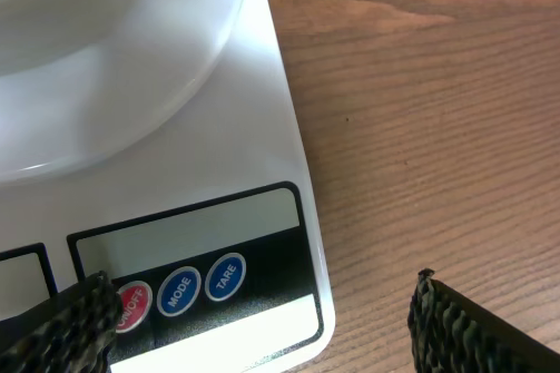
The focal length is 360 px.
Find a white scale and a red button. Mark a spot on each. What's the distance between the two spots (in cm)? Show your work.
White scale: at (183, 213), depth ≈ 10.5 cm
Red button: at (136, 291), depth ≈ 10.2 cm
Difference across the image ≈ 2.5 cm
Depth difference = 10.5 - 10.2 = 0.3 cm
Straight-line distance = sqrt(difference across the image^2 + depth difference^2) = sqrt(2.5^2 + 0.3^2) = 2.5 cm
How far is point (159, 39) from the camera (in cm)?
9.2
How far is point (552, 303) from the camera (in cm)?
17.7
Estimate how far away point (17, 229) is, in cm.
9.2
